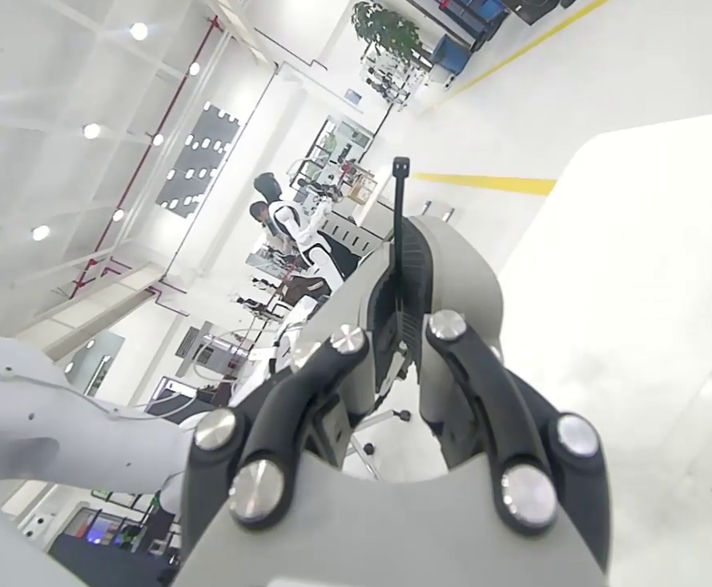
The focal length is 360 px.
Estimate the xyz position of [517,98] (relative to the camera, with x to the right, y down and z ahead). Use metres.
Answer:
(1.337, -1.610, 2.587)

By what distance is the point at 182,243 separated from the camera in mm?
7139

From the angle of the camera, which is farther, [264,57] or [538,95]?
[264,57]

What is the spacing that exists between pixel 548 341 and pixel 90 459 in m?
0.58

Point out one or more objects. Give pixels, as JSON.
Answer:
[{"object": "black zip tie", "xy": [400, 197]}]

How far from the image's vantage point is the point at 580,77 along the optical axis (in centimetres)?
188.3

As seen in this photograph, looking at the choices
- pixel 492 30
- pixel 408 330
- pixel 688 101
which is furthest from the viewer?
pixel 492 30

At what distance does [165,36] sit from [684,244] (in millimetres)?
7544

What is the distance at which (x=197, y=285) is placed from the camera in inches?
289.17

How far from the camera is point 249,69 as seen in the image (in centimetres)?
618.1

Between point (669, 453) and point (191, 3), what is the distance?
8065 mm

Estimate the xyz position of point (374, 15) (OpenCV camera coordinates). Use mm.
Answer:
(253, -3855, 4384)

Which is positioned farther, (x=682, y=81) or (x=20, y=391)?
(x=682, y=81)

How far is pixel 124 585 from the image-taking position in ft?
12.67

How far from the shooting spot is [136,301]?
22.997 feet

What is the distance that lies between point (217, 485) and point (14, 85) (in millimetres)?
6434

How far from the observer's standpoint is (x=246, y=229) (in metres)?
7.01

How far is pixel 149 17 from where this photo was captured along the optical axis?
17.141ft
